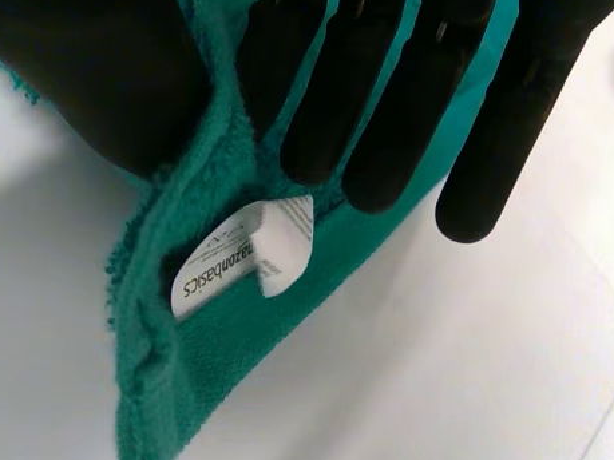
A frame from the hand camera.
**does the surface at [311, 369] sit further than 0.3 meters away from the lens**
No.

